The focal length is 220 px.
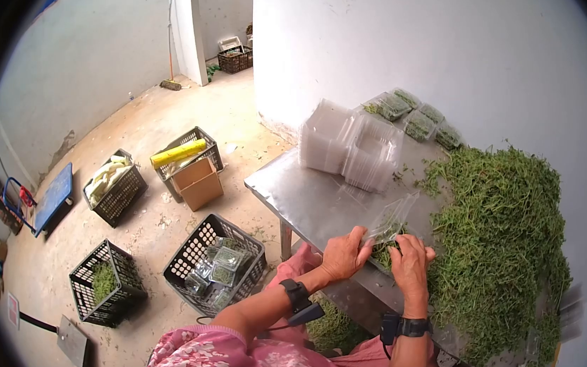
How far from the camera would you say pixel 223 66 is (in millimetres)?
2551

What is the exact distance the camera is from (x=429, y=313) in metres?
0.347

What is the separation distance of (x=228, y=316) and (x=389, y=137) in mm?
534

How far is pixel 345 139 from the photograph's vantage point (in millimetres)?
474

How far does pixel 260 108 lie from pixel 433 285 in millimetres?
1773

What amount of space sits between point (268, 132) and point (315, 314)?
1726mm

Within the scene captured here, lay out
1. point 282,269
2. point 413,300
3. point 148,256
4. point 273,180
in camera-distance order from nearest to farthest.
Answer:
point 413,300 → point 273,180 → point 282,269 → point 148,256

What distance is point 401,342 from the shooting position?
28.3cm

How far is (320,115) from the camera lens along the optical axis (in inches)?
20.36

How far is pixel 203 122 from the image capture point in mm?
1966

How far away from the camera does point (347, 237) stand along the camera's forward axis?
399mm

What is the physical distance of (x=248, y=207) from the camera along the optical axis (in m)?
1.417

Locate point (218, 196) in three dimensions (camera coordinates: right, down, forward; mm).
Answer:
(-522, 84, 1446)

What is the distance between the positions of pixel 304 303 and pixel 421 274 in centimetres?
22.9

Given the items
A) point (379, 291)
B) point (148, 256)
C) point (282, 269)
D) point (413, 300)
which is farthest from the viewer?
point (148, 256)

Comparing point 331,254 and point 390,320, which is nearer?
point 390,320

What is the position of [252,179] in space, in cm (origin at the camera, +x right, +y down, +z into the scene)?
(-10.7, -1.2, 55.8)

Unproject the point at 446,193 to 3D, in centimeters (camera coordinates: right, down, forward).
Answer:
(48.8, 2.3, 57.2)

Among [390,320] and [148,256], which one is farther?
[148,256]

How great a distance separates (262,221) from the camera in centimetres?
136.9

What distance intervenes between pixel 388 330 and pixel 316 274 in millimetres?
183

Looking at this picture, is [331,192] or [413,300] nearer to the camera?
[413,300]

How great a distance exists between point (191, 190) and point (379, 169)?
1145mm
